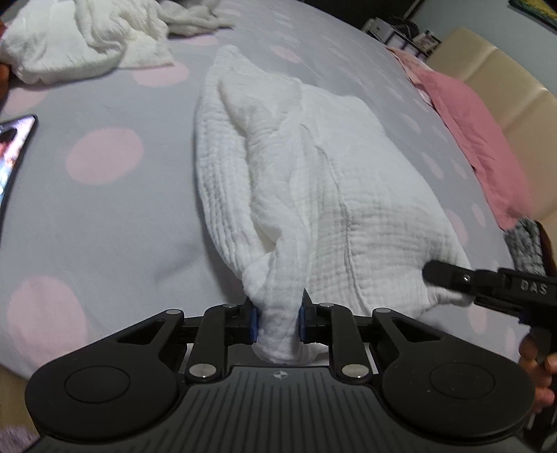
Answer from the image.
Between the spot at pixel (460, 415) and the pink pillow at (488, 146), which is at greater depth?
the pink pillow at (488, 146)
Between the white crinkled garment at (313, 174) and the spot at pixel (464, 139), which is at greater depth?
the spot at pixel (464, 139)
Between the spot at pixel (342, 33) and the spot at pixel (179, 298), which is at greater depth?
the spot at pixel (342, 33)
Between the spot at pixel (131, 154) and the spot at pixel (334, 39), which is at greater depth?
the spot at pixel (334, 39)
How far does the camera sit from the spot at pixel (136, 297), in cm?
approx. 14.8 centimetres
Estimate the true distance between the pink pillow at (488, 146) and the white crinkled garment at (313, 174). I need it in cm.
approx. 83.9 centimetres
